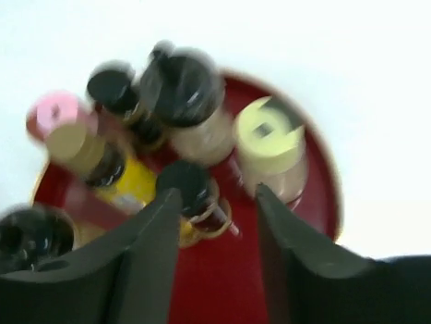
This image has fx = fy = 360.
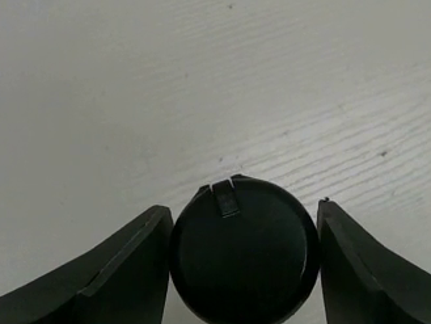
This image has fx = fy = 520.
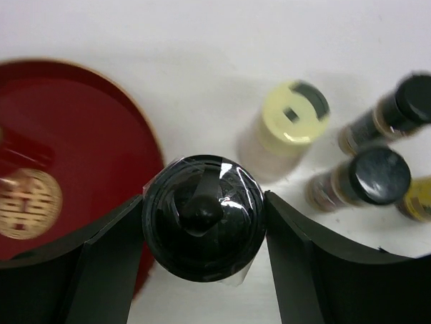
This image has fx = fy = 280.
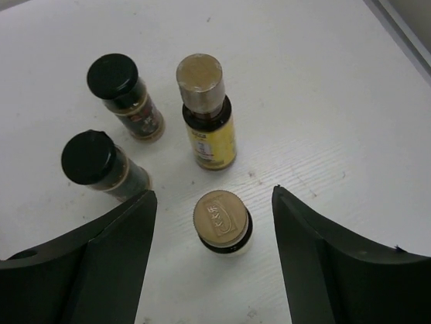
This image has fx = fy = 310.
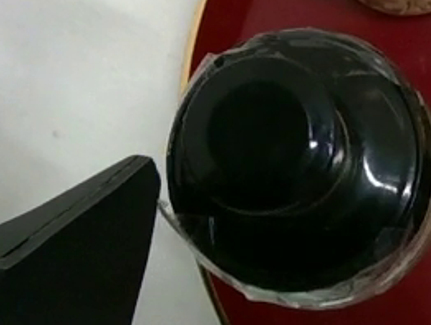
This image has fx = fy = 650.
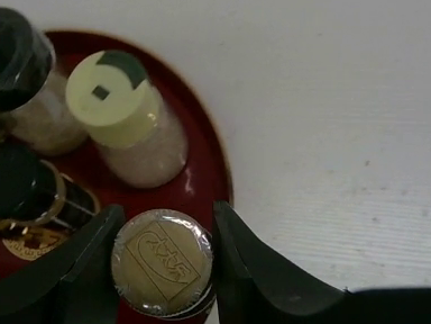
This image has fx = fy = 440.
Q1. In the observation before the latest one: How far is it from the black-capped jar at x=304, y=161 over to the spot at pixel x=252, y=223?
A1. approximately 1.0 inches

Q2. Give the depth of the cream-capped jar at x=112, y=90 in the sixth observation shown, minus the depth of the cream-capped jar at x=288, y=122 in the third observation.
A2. 1.8 inches

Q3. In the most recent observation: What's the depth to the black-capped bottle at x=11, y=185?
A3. approximately 8.9 inches

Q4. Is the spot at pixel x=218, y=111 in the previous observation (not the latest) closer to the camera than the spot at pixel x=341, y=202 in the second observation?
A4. yes

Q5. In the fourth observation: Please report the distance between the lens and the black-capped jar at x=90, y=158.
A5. approximately 8.7 inches

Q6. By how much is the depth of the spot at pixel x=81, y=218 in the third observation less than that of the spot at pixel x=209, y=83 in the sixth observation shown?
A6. 3.2 inches

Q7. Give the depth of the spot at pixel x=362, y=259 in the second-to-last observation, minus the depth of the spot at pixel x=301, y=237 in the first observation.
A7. 1.3 inches

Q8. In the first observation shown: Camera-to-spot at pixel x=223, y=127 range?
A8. approximately 13.1 inches

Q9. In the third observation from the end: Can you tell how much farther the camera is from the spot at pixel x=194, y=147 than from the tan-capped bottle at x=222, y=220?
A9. approximately 4.3 inches

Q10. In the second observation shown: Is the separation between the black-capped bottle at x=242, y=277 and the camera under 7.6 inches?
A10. yes

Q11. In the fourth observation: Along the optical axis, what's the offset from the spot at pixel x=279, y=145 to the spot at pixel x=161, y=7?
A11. approximately 2.6 inches

